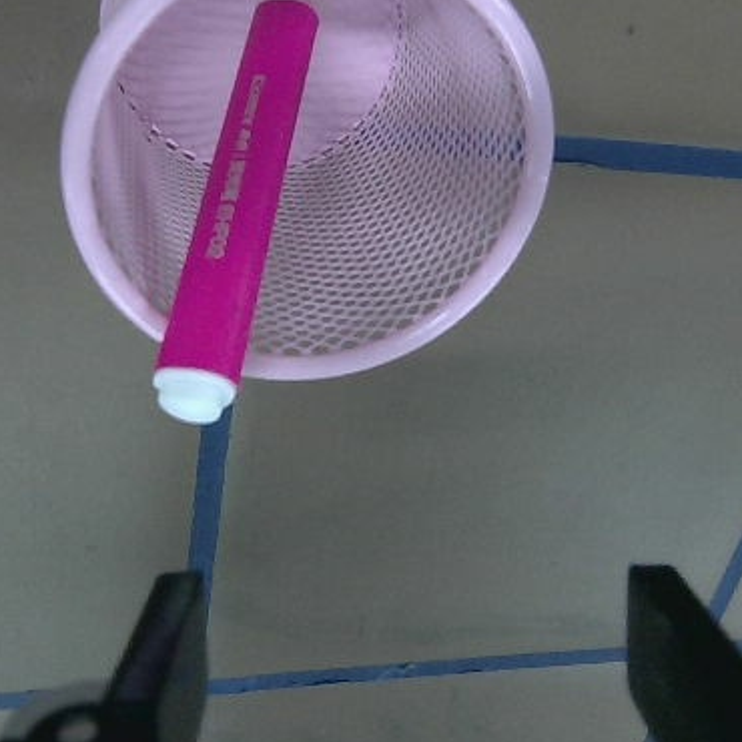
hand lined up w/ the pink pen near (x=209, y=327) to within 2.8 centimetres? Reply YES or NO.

NO.

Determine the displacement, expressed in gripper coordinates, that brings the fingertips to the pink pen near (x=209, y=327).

3.6 centimetres left, then 4.6 centimetres up, then 1.5 centimetres forward.

